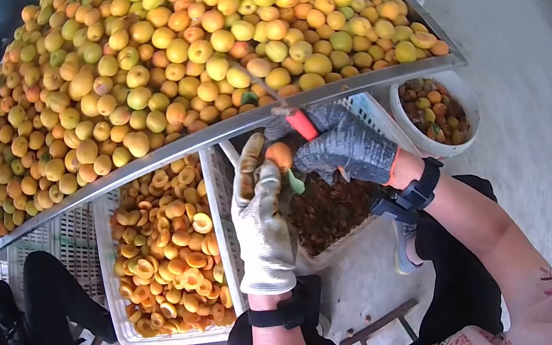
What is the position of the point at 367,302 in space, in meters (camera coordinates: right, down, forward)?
(0.275, 0.377, 0.699)

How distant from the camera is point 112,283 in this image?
0.56 metres

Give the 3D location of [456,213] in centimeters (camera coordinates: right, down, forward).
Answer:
(21.4, 4.4, 26.7)

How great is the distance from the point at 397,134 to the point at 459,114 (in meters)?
0.25

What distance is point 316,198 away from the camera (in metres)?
0.74

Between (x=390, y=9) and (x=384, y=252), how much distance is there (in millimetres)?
644

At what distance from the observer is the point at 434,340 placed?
365mm

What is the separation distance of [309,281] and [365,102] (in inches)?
17.61

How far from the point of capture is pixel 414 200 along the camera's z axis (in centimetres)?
28.0

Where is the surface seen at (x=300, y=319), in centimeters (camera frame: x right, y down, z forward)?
(3.0, 17.0, 28.1)

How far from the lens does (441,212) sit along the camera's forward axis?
278mm

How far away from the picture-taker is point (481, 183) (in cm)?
35.6

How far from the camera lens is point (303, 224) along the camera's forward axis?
759 mm

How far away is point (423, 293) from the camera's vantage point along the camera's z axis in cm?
68.1

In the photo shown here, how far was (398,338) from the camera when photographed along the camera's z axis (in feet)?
2.15

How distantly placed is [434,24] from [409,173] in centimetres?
38.3
